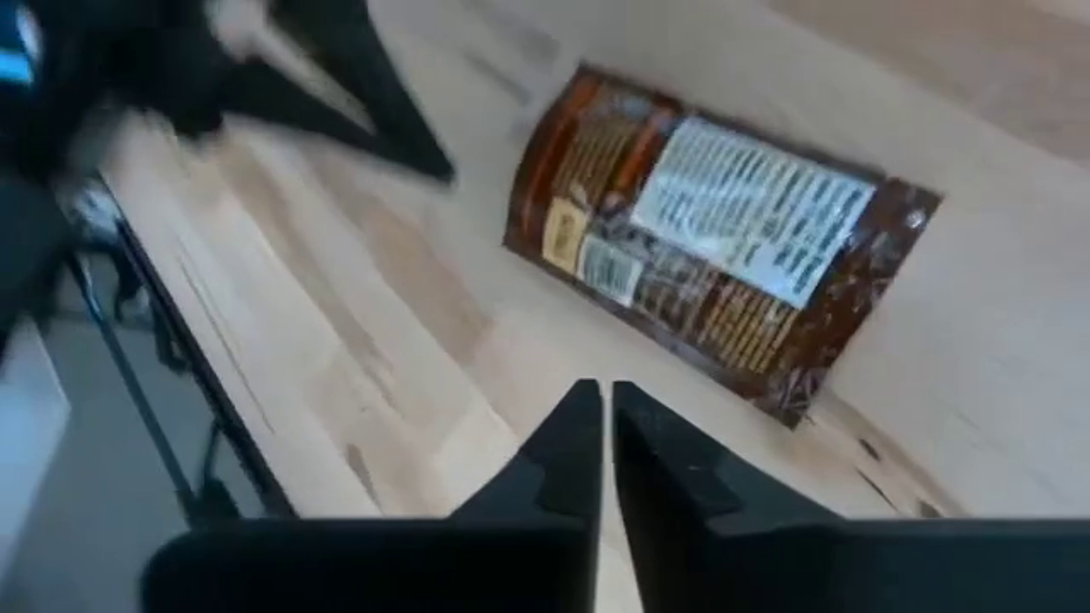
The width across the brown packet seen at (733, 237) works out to 7.7 cm.
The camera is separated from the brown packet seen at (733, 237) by 18.3 cm.
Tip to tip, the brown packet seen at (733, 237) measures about 13.5 cm.
